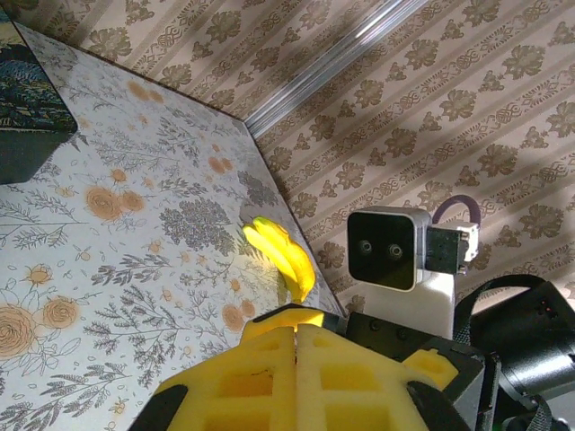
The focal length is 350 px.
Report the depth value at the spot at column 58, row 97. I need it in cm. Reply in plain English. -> The z-distance from the camera to the spot at column 58, row 97 is 31.7 centimetres.
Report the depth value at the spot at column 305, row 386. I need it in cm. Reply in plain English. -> The z-distance from the camera to the spot at column 305, row 386 is 6.3 centimetres.
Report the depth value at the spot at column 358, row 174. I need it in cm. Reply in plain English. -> The z-distance from the camera to the spot at column 358, row 174 is 82.1 centimetres.
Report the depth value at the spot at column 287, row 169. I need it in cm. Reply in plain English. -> The z-distance from the camera to the spot at column 287, row 169 is 90.9 centimetres.
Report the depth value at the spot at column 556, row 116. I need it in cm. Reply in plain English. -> The z-distance from the camera to the spot at column 556, row 116 is 64.5 centimetres.
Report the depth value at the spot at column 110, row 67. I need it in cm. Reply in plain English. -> The z-distance from the camera to the spot at column 110, row 67 is 55.6 centimetres.
